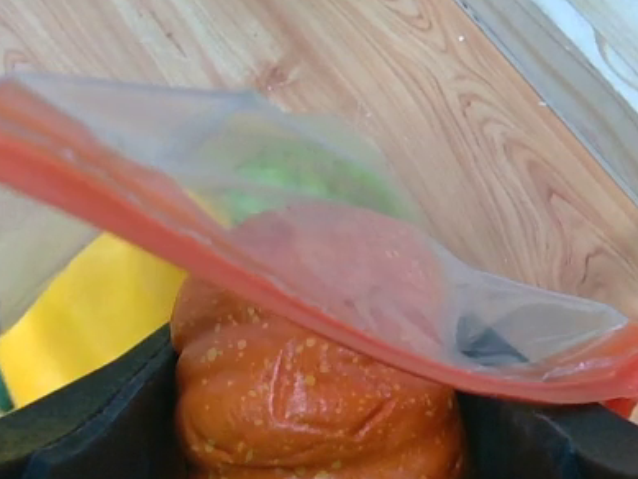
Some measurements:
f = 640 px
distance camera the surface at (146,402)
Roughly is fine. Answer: 10 cm
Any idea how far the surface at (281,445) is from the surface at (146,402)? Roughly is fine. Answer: 2 cm
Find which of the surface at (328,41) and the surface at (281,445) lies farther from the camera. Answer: the surface at (328,41)
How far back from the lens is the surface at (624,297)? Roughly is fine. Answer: 33 cm
